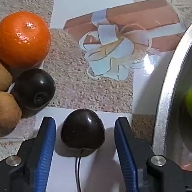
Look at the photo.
the dark cherry at [83, 132] aperture needed (m): 0.026
